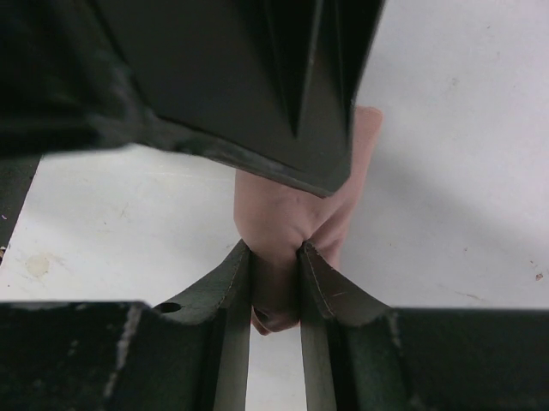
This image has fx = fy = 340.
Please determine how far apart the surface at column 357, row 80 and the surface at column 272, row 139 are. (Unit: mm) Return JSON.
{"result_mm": 33}

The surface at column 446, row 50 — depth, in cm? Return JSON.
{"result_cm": 14.7}

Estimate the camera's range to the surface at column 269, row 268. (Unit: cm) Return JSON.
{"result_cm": 12.5}

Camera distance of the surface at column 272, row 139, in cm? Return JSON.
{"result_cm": 6.8}

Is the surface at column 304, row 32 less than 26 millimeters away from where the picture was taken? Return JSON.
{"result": false}

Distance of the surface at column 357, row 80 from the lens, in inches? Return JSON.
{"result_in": 3.4}

